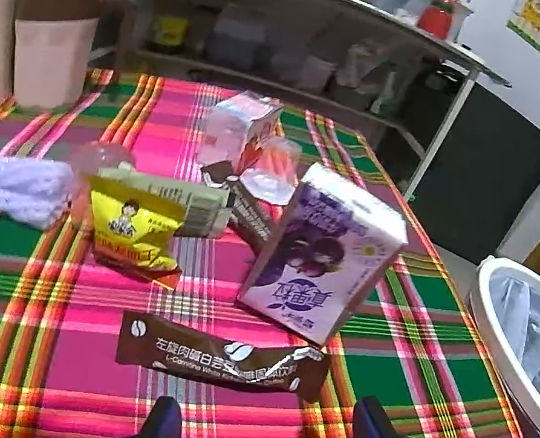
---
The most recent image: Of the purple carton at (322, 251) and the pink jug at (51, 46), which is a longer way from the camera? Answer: The pink jug, it's more distant.
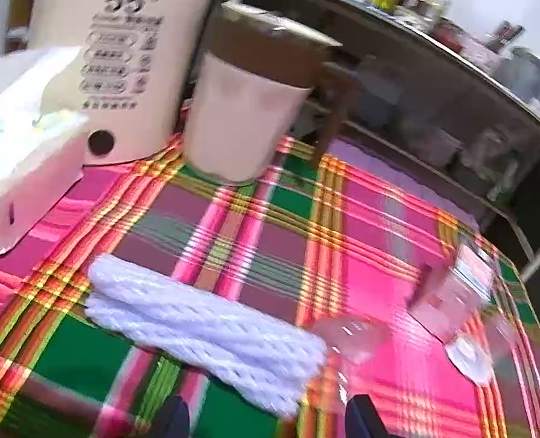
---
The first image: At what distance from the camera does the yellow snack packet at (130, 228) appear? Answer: 15.7cm.
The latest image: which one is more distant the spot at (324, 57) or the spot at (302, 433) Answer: the spot at (324, 57)
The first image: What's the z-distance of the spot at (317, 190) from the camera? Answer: The spot at (317, 190) sits about 14.8cm away.
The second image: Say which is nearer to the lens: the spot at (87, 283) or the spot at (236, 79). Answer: The spot at (87, 283), it seems.
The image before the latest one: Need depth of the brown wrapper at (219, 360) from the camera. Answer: 14.1cm or so.
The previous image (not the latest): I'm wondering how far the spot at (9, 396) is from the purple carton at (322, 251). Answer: Roughly 14.3cm.
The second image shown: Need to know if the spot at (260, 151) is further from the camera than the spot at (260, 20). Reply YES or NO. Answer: YES
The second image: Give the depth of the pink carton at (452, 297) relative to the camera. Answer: I'd say 22.3cm.
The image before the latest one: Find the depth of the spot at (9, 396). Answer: 10.7cm or so.
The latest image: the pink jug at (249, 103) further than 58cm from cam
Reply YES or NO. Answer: NO
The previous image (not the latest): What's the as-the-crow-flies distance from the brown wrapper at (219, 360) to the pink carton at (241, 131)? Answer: Roughly 17.5cm.
